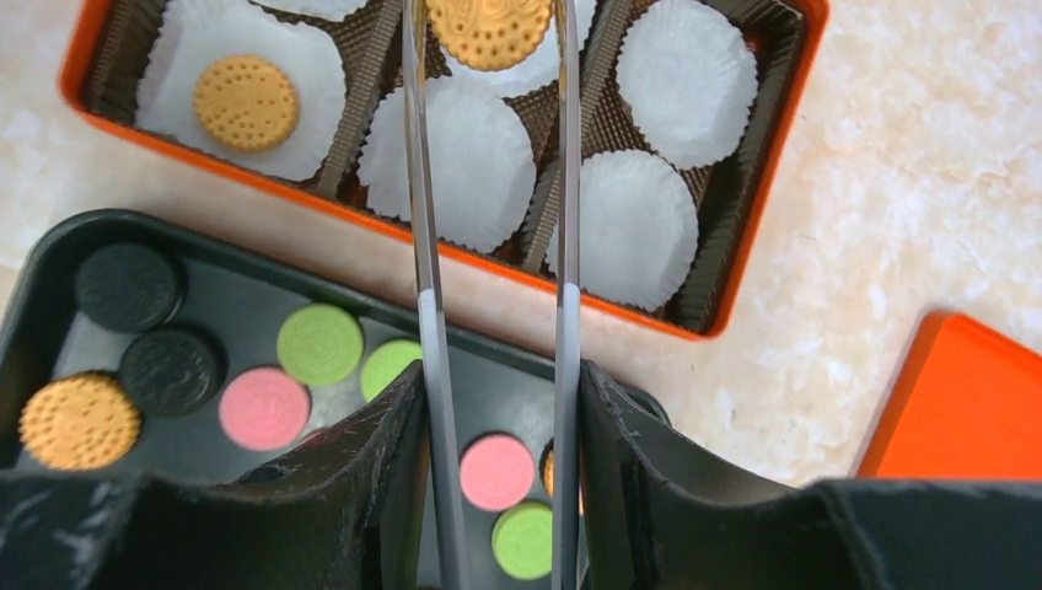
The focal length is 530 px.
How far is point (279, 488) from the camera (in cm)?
6.7
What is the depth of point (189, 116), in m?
0.263
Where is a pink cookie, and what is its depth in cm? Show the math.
Location: (266, 402)
Edges: (229, 385), (297, 435)
Span in the image = sqrt((297 - 229)**2 + (435 - 385)**2) = 84 px
Physical span ~ 4.4 cm
Distance = focal length * physical span / span in the image = 530 * 4.4 / 84 = 27.8 cm
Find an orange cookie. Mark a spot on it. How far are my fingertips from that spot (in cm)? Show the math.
Where the fingertips would meet: pixel (507, 371), depth ~ 14.9 cm
Orange cookie: pixel (247, 105), depth ~ 26.4 cm
Ahead = object depth - fingertip depth = 26.4 - 14.9 = 11.5 cm
Right of the fingertips ~ -13.3 cm
Down from the fingertips ~ -11.7 cm
Total distance = sqrt(ahead**2 + right**2 + down**2) = sqrt(11.5**2 + (-13.3)**2 + (-11.7)**2) = 21.1 cm
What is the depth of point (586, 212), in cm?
31.3
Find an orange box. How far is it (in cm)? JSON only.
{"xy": [81, 55], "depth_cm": 21.6}
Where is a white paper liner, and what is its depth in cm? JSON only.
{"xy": [685, 74], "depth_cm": 31.3}
